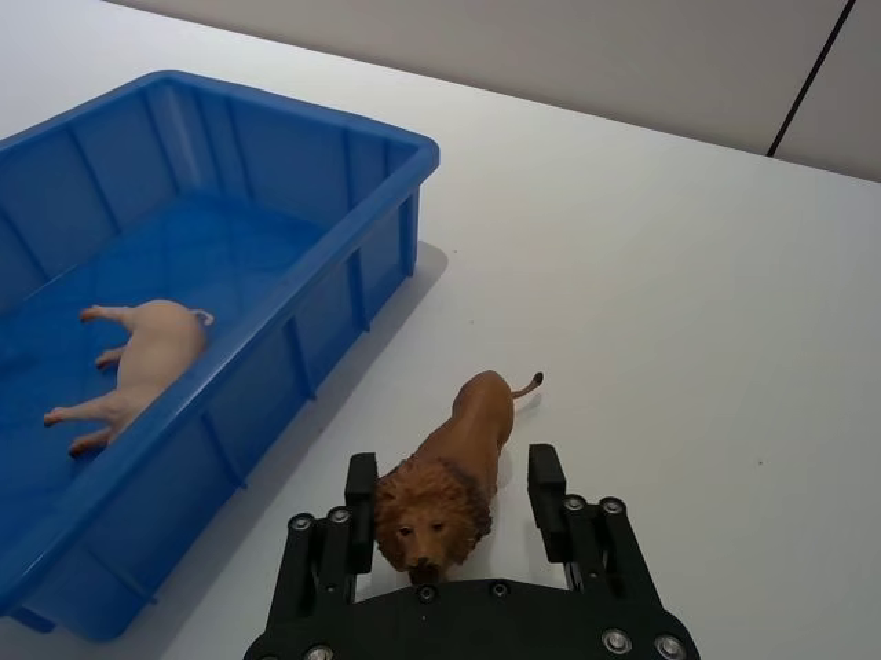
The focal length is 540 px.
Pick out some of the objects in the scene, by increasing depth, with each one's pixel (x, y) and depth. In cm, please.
- brown lion figurine: [432, 509], 13.8 cm
- blue plastic bin: [291, 222], 32.5 cm

